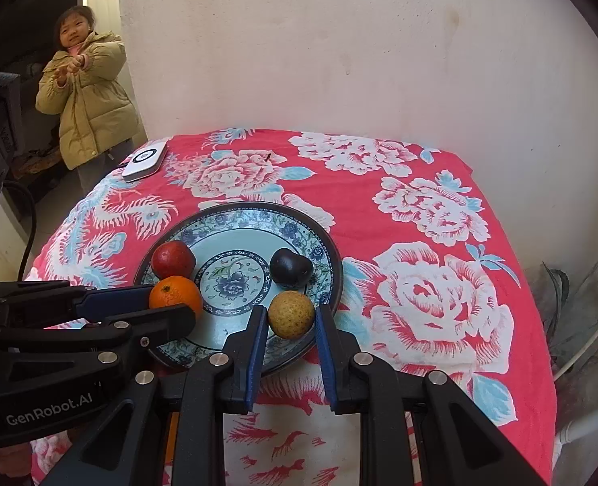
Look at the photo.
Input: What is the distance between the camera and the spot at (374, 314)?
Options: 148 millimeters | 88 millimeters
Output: 148 millimeters
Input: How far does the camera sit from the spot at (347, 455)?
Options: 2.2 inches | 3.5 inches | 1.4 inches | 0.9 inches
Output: 3.5 inches
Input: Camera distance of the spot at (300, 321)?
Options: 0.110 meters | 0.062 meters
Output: 0.110 meters
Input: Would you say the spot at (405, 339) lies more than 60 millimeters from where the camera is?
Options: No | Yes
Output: Yes
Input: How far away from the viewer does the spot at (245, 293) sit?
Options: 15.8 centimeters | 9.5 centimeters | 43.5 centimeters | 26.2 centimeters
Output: 15.8 centimeters
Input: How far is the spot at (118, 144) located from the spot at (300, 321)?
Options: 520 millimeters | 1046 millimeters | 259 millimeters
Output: 1046 millimeters
